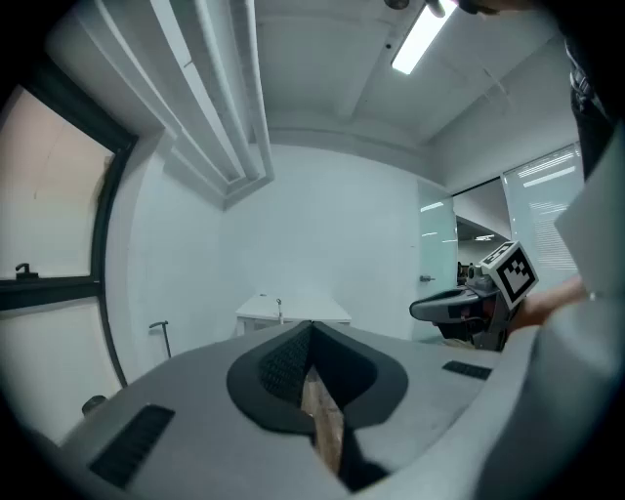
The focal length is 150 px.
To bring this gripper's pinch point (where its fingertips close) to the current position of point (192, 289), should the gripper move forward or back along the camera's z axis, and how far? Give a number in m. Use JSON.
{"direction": "forward", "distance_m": 0.921}

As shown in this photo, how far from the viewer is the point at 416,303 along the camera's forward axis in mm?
206

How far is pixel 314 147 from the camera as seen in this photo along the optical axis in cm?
176.3

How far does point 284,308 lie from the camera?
1.121m

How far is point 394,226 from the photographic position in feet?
5.669

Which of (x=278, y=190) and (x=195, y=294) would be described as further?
(x=278, y=190)

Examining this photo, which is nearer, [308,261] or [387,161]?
[308,261]

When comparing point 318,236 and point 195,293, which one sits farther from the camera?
point 318,236

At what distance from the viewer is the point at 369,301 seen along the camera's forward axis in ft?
5.356

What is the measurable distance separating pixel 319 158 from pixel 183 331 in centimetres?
226.1

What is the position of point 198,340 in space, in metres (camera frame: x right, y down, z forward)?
(-1.039, 0.831, 1.033)

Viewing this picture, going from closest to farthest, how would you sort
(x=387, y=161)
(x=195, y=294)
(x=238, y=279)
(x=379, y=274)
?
(x=195, y=294)
(x=238, y=279)
(x=379, y=274)
(x=387, y=161)

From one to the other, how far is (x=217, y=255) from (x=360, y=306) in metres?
1.715

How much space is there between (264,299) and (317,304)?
0.496 meters

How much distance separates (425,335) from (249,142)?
3.659 meters

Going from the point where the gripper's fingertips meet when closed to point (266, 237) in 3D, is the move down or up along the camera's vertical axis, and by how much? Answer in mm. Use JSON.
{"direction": "up", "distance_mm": 183}

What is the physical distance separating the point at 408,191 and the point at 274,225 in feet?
6.127

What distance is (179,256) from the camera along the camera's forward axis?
2.839 ft

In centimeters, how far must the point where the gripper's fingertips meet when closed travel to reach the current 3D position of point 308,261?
147.7

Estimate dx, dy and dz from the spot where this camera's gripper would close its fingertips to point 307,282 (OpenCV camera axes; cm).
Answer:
(-6.3, 30.2, 145.8)

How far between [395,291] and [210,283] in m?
2.128

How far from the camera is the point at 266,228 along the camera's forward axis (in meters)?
1.561

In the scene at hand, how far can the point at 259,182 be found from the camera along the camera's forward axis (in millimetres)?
1590

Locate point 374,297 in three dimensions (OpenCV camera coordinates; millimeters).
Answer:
(741, 568, 1642)

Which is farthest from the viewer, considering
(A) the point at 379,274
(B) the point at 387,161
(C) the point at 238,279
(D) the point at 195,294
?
(B) the point at 387,161

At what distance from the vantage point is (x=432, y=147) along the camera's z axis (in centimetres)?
207.5

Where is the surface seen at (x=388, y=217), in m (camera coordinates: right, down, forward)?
(0.958, -0.411, 1.726)
